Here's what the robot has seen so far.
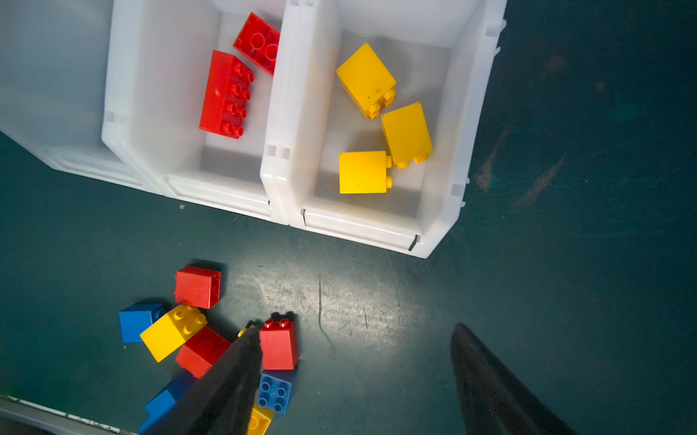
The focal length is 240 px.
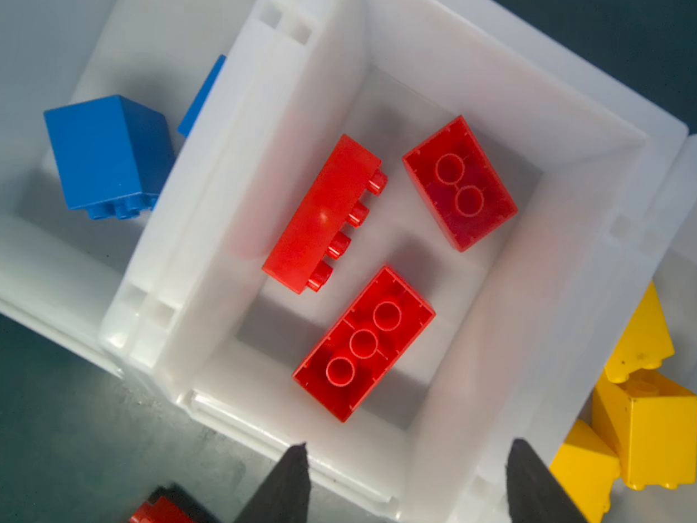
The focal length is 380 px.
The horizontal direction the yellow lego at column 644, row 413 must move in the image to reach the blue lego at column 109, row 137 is left.
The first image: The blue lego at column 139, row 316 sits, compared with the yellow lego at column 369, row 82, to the left in the photo.
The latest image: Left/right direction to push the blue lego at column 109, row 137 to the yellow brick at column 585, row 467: right.
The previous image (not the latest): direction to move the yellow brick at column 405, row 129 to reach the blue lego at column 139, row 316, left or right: left
